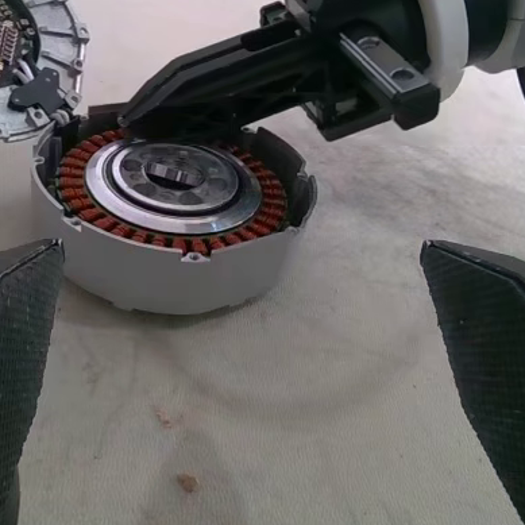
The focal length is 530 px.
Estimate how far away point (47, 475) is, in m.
0.117
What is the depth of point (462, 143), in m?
0.300
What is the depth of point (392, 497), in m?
0.125
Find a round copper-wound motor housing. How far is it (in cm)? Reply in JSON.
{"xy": [193, 267], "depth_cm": 15.1}
